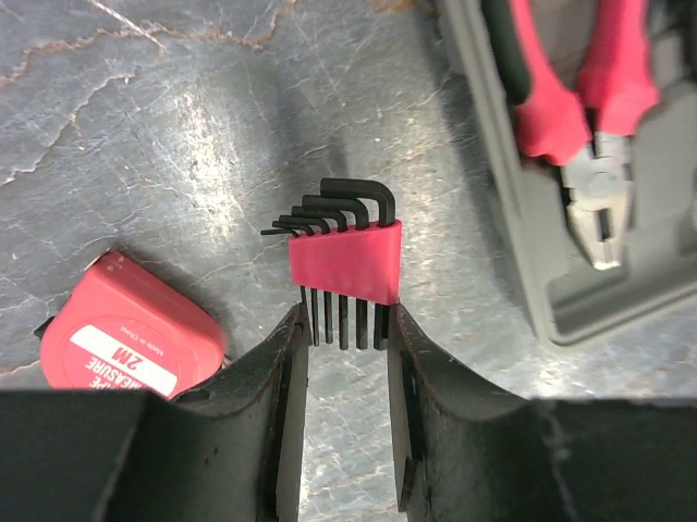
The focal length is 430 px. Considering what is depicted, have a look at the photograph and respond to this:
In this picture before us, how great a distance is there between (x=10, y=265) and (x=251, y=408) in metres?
0.150

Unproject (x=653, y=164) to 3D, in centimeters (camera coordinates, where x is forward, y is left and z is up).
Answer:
(15.4, -10.9, 3.6)

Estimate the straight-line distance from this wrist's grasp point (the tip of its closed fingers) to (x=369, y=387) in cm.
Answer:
7.1

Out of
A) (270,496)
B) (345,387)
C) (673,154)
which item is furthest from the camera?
(345,387)

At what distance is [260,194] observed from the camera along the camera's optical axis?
160 mm

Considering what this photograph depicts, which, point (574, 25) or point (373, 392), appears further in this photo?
point (373, 392)

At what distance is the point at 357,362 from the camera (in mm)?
199

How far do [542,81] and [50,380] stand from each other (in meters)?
0.202

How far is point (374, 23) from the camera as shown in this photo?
14.1 cm

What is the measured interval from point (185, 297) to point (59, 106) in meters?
0.079

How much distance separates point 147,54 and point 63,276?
0.090 meters

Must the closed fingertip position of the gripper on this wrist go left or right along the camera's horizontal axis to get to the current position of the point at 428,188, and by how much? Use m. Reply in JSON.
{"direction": "right", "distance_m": 0.031}

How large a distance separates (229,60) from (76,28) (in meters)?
0.046

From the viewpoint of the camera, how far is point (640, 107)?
0.140 m

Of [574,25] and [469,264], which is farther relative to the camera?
[469,264]

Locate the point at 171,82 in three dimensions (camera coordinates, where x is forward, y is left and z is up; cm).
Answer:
(14.0, 6.1, 6.0)

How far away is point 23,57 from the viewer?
13.2 cm

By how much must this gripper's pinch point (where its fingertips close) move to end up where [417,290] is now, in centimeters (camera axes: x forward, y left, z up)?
(3.8, -2.9, 0.7)

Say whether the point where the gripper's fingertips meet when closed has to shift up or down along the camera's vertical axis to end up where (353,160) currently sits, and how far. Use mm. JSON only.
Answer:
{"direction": "up", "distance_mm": 58}

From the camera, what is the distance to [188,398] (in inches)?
2.80

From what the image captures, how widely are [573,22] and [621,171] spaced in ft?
0.178

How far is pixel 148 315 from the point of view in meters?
0.152

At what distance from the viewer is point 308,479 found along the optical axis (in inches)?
8.95

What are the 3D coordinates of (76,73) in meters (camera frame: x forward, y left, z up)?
(0.136, 0.090, 0.061)

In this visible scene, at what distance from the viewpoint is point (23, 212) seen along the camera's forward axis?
15.2 centimetres

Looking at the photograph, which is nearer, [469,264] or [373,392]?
[469,264]

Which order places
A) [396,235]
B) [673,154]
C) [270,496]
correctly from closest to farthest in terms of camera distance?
[270,496] < [396,235] < [673,154]
